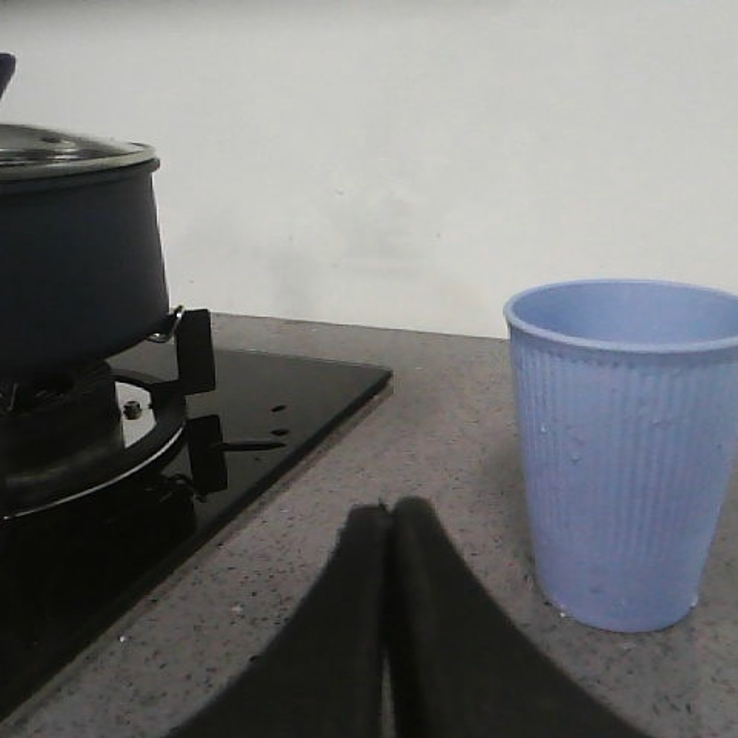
(1) The ribbed pale blue cup should sit in the middle of the final image. Trimming is not allowed, only adding canvas: which side, left or right?
Solution: right
(2) If the camera pans left, does the pot seen at (x=33, y=269) leave the frame earlier or later than whatever is at the centre right now?
Solution: later
(3) If one arm comes in from the left edge of the photo and another from the right, which arm is nearer to the ribbed pale blue cup, left or right?
Solution: right
